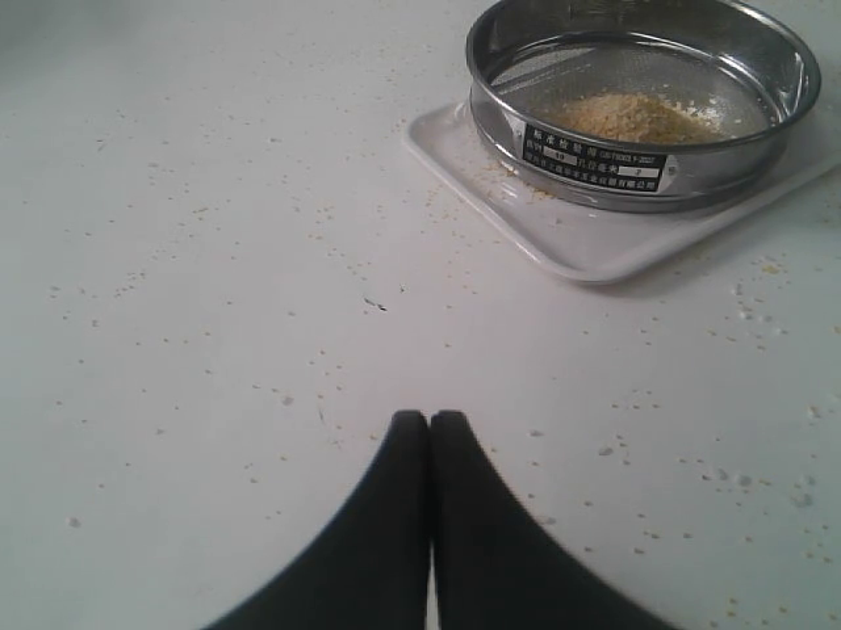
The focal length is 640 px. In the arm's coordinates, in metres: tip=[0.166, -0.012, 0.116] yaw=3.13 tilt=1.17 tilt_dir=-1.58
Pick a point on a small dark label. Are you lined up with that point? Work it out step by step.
Small dark label: at (573, 160)
Going straight down, the gripper lands: below the picture
Error right in the picture ≈ 0.080 m
Error up in the picture ≈ 0.230 m
Picture right, in the arm's axes = (cos(yaw), sin(yaw)) = (cos(3.13), sin(3.13)) = (-1.000, 0.012)
Picture up, in the arm's axes = (-sin(yaw), cos(yaw)) = (-0.012, -1.000)
Move = error right × picture right + error up × picture up = 0.080 × (-1.000, 0.012) + 0.230 × (-0.012, -1.000) = (-0.083, -0.229) m
New position = tip + move = (0.166, -0.012) + (-0.083, -0.229) = (0.083, -0.241) m
Length of the move = √((-0.083)² + (-0.229)²) = 0.244 m
Lined up (within 0.02 m)? 0.244 ≥ 0.02, so no
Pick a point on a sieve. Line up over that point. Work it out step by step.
Sieve: at (716, 59)
Going straight down, the gripper lands: below the picture
Error right in the picture ≈ 0.199 m
Error up in the picture ≈ 0.361 m
Picture right, in the arm's axes = (cos(yaw), sin(yaw)) = (cos(3.13), sin(3.13)) = (-1.000, 0.012)
Picture up, in the arm's axes = (-sin(yaw), cos(yaw)) = (-0.012, -1.000)
Move = error right × picture right + error up × picture up = 0.199 × (-1.000, 0.012) + 0.361 × (-0.012, -1.000) = (-0.203, -0.359) m
New position = tip + move = (0.166, -0.012) + (-0.203, -0.359) = (-0.037, -0.371) m
Length of the move = √((-0.203)² + (-0.359)²) = 0.412 m
Already lined up (within 0.02 m)? 0.412 ≥ 0.02, so no
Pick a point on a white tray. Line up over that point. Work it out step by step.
White tray: at (582, 243)
Going straight down, the gripper lands: below the picture
Error right in the picture ≈ 0.086 m
Error up in the picture ≈ 0.202 m
Picture right, in the arm's axes = (cos(yaw), sin(yaw)) = (cos(3.13), sin(3.13)) = (-1.000, 0.012)
Picture up, in the arm's axes = (-sin(yaw), cos(yaw)) = (-0.012, -1.000)
Move = error right × picture right + error up × picture up = 0.086 × (-1.000, 0.012) + 0.202 × (-0.012, -1.000) = (-0.088, -0.201) m
New position = tip + move = (0.166, -0.012) + (-0.088, -0.201) = (0.078, -0.213) m
Length of the move = √((-0.088)² + (-0.201)²) = 0.219 m
Already lined up (within 0.02 m)? 0.219 ≥ 0.02, so no
